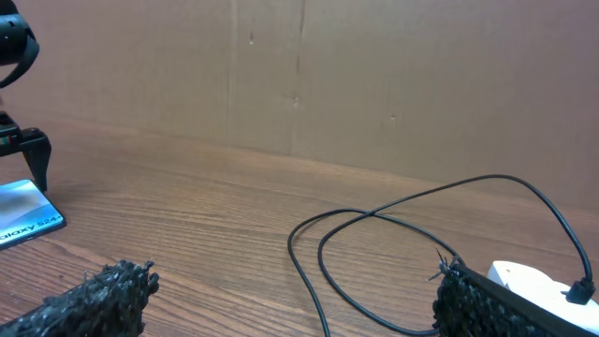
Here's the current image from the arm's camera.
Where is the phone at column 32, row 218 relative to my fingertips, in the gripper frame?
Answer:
Move the gripper 34.2 cm left, 15.0 cm down and 25.0 cm forward.
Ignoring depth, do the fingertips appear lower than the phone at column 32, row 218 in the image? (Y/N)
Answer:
Y.
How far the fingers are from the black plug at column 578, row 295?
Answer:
31.1 cm from the fingertips.
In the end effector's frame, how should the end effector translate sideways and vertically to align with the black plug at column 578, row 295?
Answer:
It's 24.7 cm right and 14.2 cm down.
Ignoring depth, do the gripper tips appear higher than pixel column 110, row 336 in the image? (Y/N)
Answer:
Y.
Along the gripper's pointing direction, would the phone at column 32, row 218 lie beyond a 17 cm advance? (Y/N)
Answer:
Y
